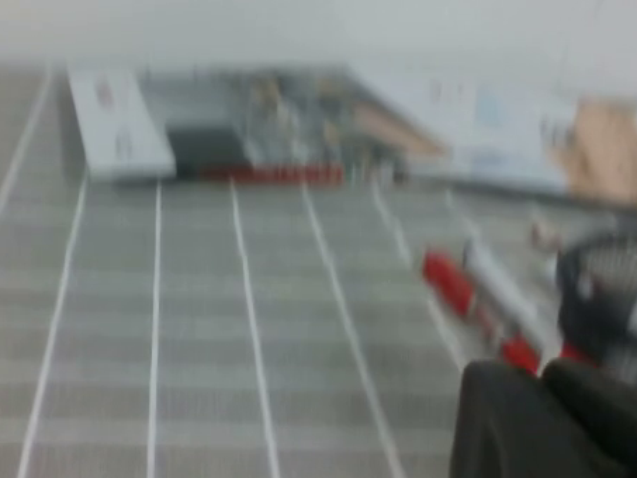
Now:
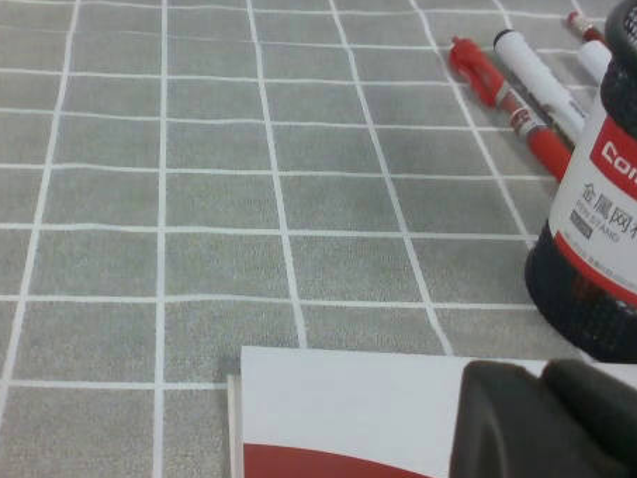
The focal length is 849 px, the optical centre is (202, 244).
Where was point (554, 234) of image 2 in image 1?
hidden
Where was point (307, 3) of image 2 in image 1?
[289, 220]
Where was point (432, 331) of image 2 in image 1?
out of view
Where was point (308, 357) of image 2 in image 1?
out of view
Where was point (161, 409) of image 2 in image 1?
out of view
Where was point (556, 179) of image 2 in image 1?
hidden
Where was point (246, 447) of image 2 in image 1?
out of view
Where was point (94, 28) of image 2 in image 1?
[92, 243]
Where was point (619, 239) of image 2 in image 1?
hidden
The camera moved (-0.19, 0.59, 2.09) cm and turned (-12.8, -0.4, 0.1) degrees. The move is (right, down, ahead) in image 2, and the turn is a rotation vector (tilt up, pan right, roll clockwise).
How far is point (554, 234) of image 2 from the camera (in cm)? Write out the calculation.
Same point in image 1: hidden, so can't triangulate
Depth ≈ 29.6 cm
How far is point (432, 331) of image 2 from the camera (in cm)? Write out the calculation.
Same point in image 1: out of view, so can't triangulate
Depth ≈ 29.8 cm
